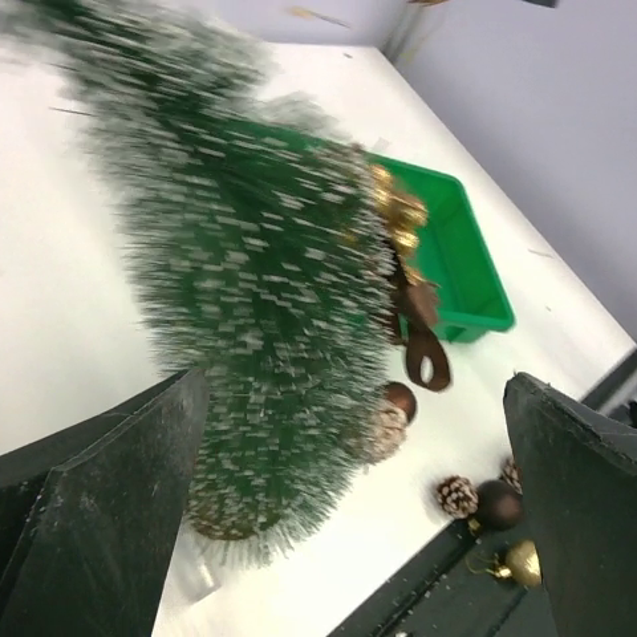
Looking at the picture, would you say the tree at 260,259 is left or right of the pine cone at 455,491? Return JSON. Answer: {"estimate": "left"}
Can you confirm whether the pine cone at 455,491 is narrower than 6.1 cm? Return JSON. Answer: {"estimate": true}
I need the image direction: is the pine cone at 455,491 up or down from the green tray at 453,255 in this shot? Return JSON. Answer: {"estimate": "down"}
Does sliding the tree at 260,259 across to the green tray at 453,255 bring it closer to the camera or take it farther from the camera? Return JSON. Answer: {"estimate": "farther"}
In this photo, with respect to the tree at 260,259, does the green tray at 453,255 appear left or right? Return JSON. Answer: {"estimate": "right"}
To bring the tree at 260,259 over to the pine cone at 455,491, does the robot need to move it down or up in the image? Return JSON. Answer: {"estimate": "down"}
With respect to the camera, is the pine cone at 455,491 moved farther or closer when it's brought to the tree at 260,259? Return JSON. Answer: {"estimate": "closer"}
